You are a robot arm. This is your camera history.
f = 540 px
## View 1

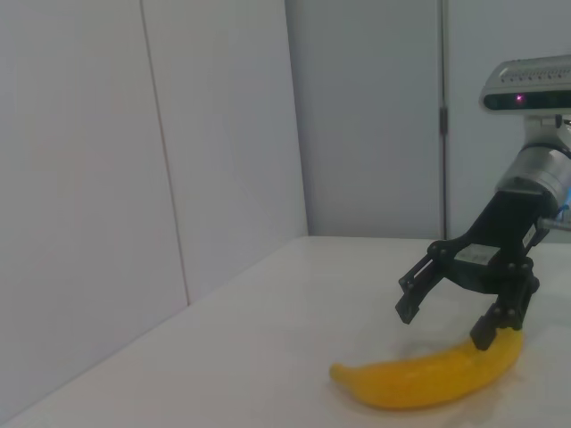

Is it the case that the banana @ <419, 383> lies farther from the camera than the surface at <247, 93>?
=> no
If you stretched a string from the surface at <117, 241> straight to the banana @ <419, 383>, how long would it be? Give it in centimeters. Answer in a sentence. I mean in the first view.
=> The surface at <117, 241> and the banana @ <419, 383> sit about 34.2cm from each other.
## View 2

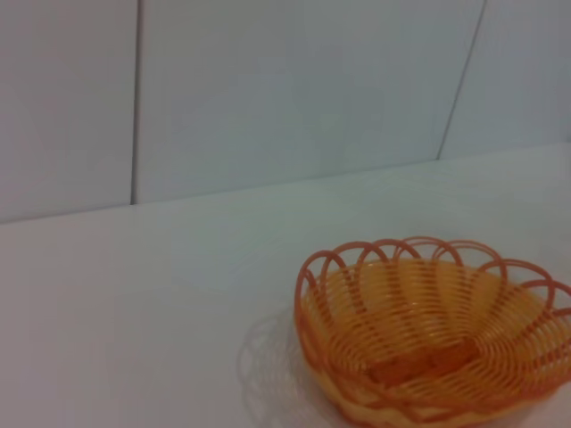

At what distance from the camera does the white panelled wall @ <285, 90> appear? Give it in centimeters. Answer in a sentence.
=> The distance between the lens and the white panelled wall @ <285, 90> is 47.5cm.
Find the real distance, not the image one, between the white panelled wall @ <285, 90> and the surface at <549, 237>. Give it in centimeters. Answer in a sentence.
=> The vector from the white panelled wall @ <285, 90> to the surface at <549, 237> has a length of 29.0cm.
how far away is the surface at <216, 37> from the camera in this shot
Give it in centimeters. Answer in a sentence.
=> The estimated depth of the surface at <216, 37> from the camera is 41.0cm.
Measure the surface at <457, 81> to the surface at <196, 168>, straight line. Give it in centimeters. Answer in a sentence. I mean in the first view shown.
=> A straight line from the surface at <457, 81> to the surface at <196, 168> would be 41.6cm long.
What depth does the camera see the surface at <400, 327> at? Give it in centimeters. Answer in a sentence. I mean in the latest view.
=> From the lens, the surface at <400, 327> is about 34.4cm away.
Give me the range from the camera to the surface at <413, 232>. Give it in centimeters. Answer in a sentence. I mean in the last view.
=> From the look of it, the surface at <413, 232> is 48.8cm from the camera.
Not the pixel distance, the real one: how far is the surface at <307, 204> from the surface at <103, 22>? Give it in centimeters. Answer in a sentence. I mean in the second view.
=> The 3D distance between the surface at <307, 204> and the surface at <103, 22> comes to 23.5cm.
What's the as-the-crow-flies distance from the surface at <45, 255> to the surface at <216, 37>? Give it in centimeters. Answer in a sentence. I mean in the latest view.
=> The distance of the surface at <45, 255> from the surface at <216, 37> is about 19.9cm.
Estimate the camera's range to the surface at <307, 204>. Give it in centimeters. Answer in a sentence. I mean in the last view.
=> Relative to the camera, the surface at <307, 204> sits at a depth of 50.6cm.
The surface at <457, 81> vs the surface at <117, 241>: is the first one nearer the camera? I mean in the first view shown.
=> no
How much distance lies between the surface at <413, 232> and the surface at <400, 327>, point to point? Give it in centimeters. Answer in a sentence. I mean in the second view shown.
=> The vector from the surface at <413, 232> to the surface at <400, 327> has a length of 16.1cm.
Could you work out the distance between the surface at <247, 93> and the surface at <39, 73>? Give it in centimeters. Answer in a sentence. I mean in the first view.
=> Measured point to point, the surface at <247, 93> and the surface at <39, 73> are 35.3cm apart.
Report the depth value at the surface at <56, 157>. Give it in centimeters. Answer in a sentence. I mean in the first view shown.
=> Relative to the camera, the surface at <56, 157> sits at a depth of 51.4cm.
